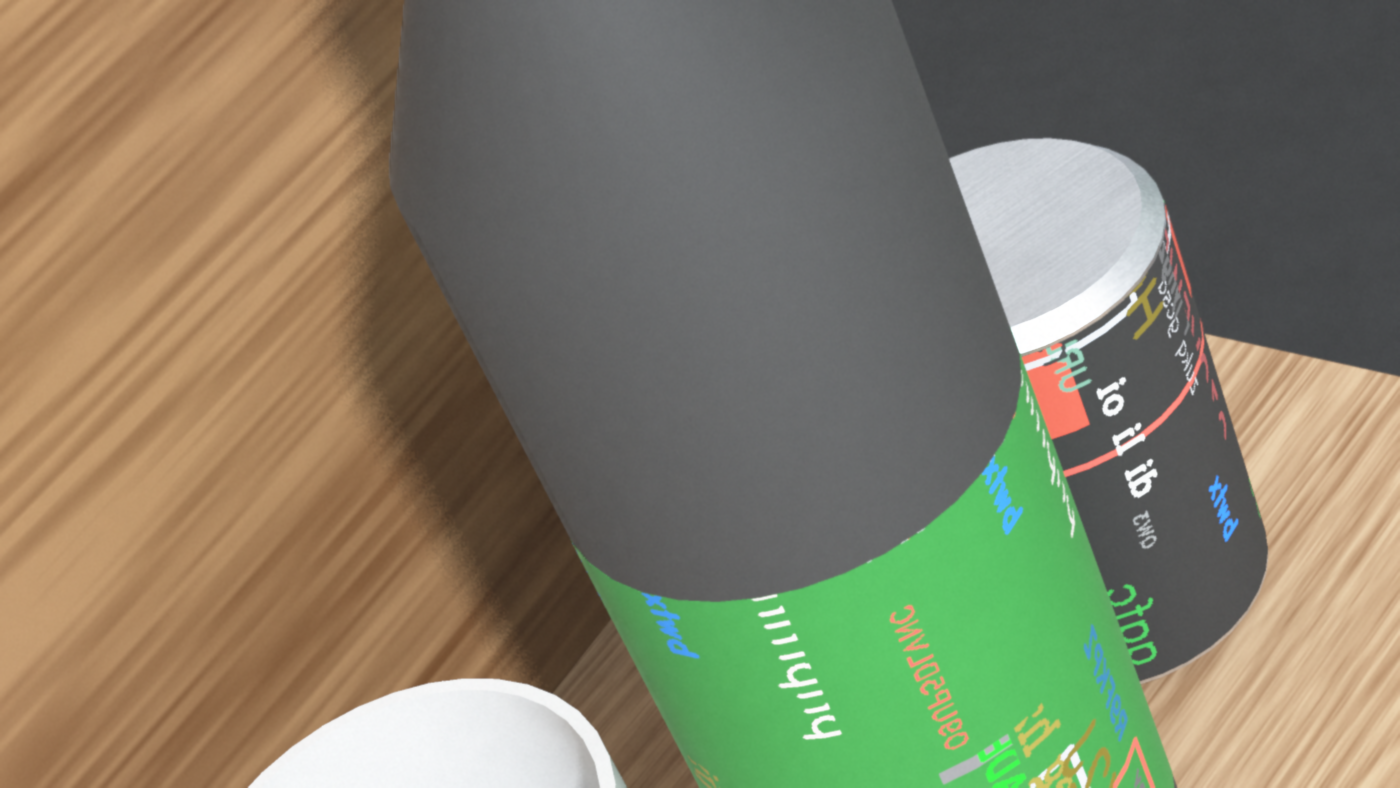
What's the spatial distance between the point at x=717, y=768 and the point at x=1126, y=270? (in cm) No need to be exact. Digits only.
14
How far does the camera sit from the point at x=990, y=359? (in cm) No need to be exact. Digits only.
48
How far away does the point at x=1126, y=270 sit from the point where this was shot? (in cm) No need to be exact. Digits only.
59
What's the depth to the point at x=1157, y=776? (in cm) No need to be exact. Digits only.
55
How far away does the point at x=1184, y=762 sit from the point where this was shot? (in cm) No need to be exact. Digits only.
63
